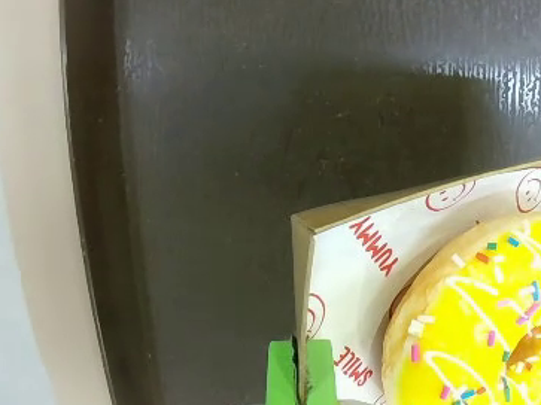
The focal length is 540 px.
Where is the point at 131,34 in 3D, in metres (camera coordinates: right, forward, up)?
(-0.072, 0.264, 0.086)

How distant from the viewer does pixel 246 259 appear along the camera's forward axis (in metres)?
0.297

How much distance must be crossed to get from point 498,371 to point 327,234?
67 mm

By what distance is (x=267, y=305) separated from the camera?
0.305m

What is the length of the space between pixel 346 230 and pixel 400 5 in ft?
0.488

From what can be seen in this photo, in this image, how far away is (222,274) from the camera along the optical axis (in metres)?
0.302

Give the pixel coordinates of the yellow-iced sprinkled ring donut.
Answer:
[501, 325]

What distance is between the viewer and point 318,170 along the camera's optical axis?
27.3 centimetres

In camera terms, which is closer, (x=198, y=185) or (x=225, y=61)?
(x=225, y=61)

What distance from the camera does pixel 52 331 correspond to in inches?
13.48

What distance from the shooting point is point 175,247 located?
302 millimetres

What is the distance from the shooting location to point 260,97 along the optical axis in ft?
0.870

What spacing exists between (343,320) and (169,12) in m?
0.184

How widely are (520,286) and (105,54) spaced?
8.79 inches

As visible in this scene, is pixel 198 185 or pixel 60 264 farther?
pixel 60 264

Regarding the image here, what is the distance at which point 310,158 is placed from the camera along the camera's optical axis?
27.1 centimetres

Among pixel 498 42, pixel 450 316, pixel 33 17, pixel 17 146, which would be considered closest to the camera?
pixel 450 316

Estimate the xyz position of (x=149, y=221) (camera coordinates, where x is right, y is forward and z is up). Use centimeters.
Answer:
(-6.8, 29.9, -1.0)
